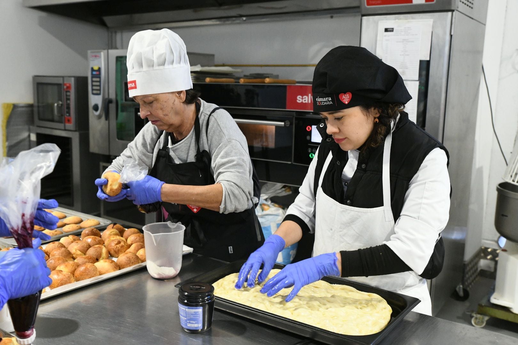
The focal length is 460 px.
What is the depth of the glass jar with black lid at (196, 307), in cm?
122.2
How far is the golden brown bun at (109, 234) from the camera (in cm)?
194.3
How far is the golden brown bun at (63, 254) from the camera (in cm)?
171.8
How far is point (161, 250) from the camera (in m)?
1.585
